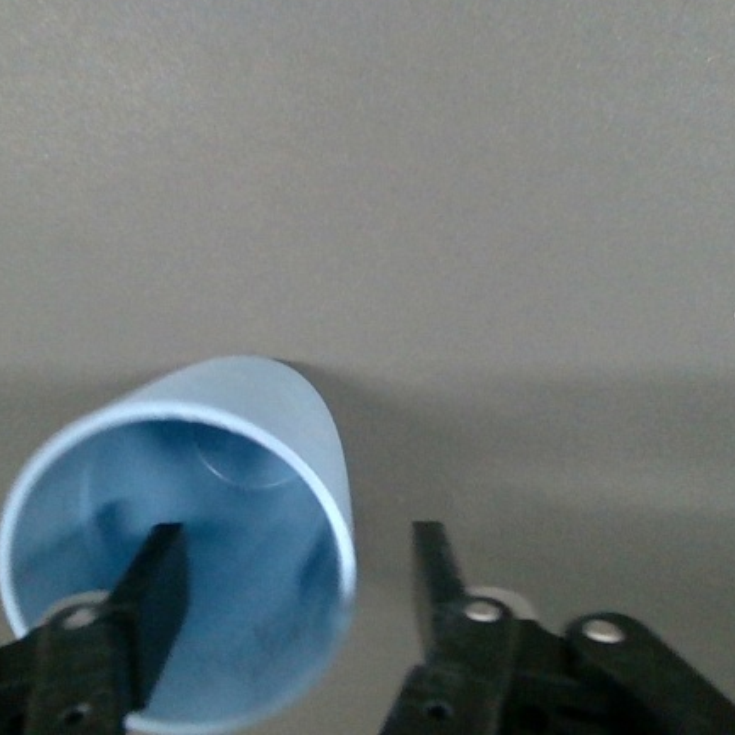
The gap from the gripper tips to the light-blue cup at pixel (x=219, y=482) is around 79 mm.
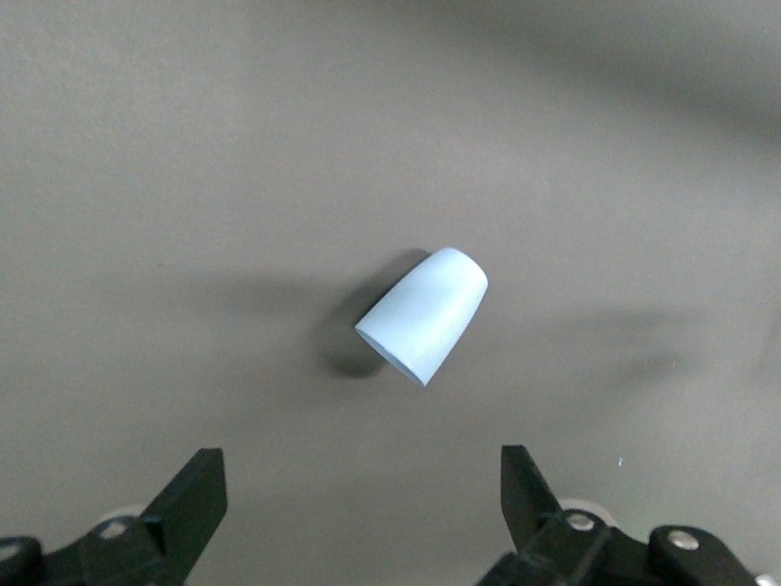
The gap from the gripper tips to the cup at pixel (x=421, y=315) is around 217 mm.
